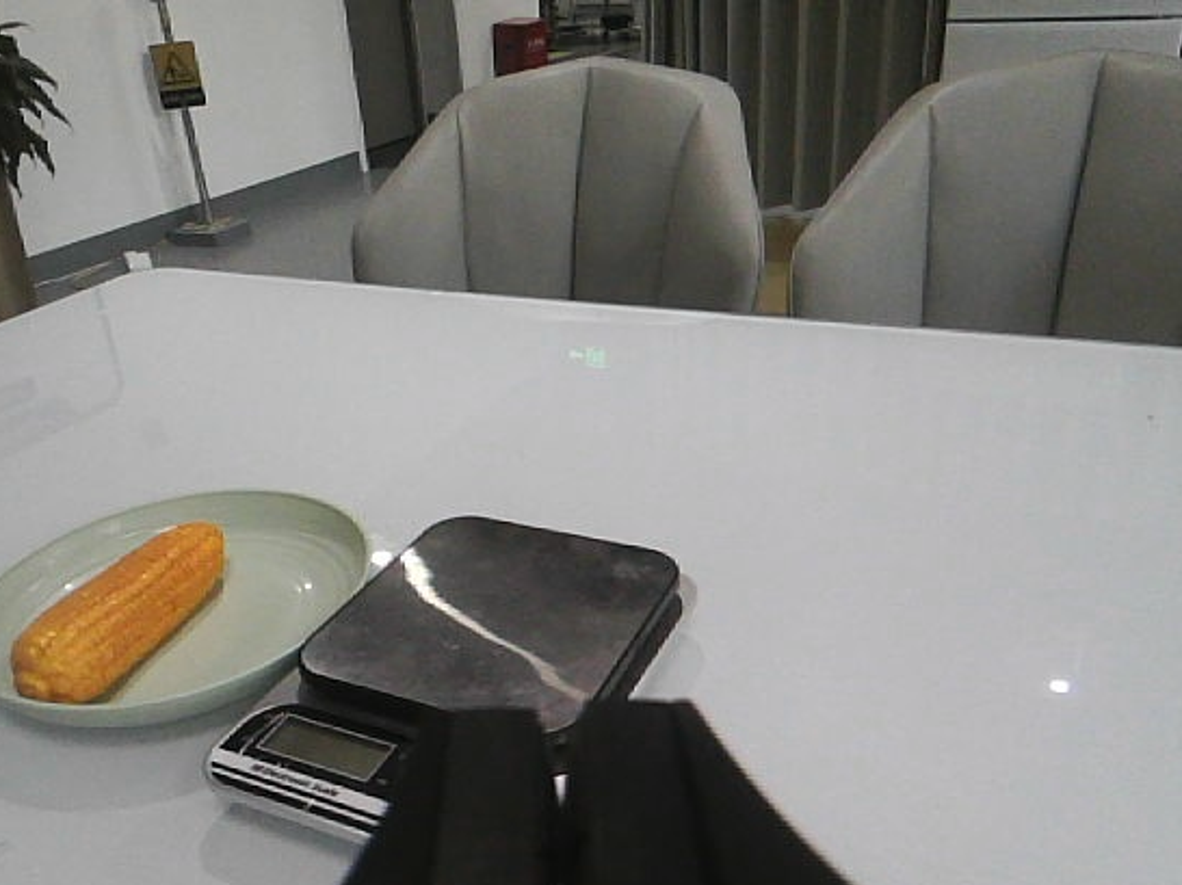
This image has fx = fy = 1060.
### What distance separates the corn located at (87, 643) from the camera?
Looks like 47.9 cm.

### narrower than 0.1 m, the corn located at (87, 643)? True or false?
true

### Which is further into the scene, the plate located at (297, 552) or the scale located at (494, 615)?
The plate is the more distant one.

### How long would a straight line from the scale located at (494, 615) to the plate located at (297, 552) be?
~16.6 cm

